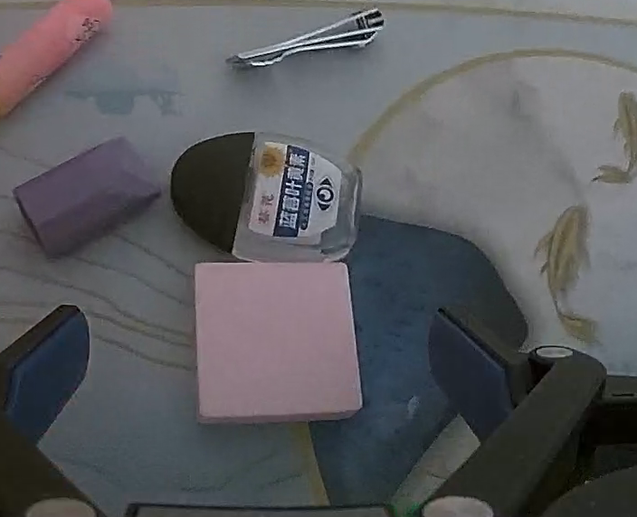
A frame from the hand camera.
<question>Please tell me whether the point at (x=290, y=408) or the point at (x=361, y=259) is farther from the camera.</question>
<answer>the point at (x=361, y=259)</answer>
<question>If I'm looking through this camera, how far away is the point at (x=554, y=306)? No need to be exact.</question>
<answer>~21 cm</answer>
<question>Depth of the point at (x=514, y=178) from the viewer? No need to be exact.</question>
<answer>~22 cm</answer>
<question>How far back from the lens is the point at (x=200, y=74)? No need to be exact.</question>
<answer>~21 cm</answer>
